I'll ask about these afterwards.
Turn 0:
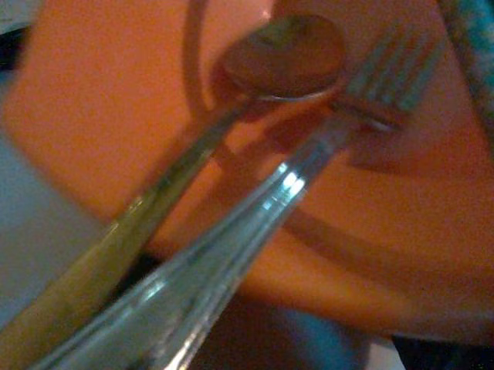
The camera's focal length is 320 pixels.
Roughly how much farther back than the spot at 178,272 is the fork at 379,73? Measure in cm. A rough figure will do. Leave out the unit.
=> 5
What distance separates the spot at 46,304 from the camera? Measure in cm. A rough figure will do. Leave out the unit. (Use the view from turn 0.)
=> 7
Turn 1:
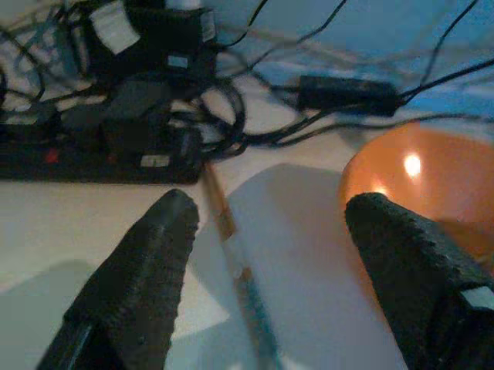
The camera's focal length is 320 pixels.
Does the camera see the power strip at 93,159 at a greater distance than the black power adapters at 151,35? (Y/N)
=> N
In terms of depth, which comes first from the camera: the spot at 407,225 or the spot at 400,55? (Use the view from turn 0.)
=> spot at 407,225
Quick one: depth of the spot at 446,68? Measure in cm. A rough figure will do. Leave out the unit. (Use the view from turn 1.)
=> 39
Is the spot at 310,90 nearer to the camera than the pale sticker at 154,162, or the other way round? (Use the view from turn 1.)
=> pale sticker at 154,162
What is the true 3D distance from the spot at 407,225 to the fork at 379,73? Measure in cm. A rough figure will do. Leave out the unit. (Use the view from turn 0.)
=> 7
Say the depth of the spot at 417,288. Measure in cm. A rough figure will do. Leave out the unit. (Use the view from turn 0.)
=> 6
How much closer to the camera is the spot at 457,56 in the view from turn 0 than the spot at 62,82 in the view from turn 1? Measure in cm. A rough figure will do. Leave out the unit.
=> 30
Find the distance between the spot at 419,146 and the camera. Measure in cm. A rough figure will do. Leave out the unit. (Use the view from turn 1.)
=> 26
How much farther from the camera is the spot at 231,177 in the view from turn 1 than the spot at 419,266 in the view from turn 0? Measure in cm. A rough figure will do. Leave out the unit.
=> 23
